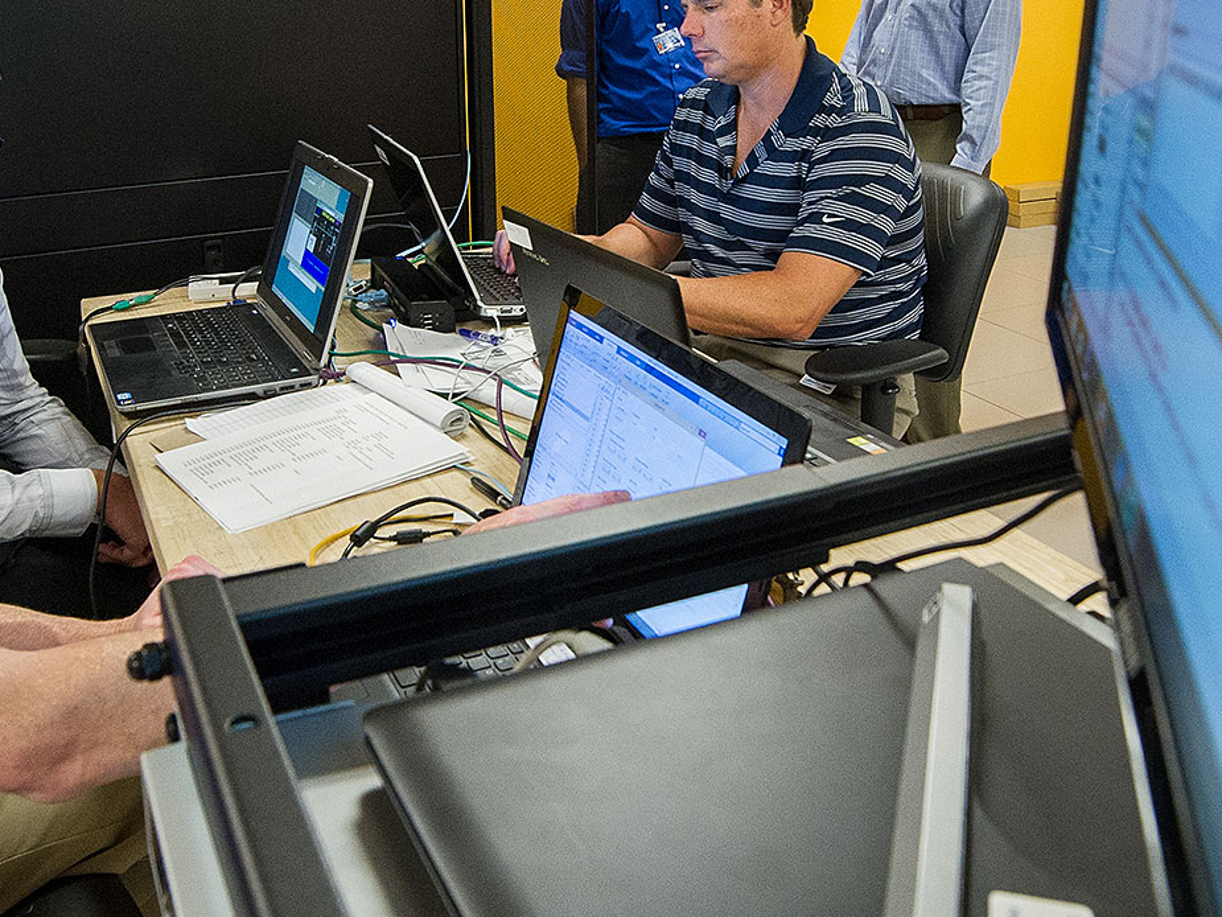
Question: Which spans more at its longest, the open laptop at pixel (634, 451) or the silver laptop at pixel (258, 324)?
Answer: By real-world size, the winner out of the open laptop at pixel (634, 451) and the silver laptop at pixel (258, 324) is the silver laptop.

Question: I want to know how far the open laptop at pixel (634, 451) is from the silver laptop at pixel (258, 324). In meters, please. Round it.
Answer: Measured point to point, the open laptop at pixel (634, 451) and the silver laptop at pixel (258, 324) are 1.1 m apart.

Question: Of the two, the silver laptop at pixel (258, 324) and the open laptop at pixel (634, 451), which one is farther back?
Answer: Between the silver laptop at pixel (258, 324) and the open laptop at pixel (634, 451), the object deeper in the scene is the silver laptop.

